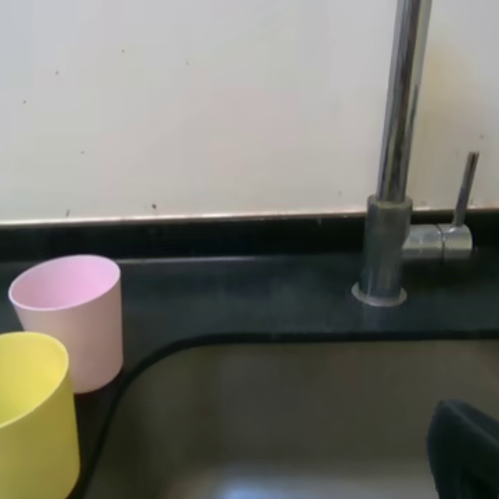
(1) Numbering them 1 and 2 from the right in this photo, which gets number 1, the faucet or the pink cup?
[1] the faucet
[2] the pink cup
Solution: 1
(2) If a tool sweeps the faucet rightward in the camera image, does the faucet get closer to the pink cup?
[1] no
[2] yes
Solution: 1
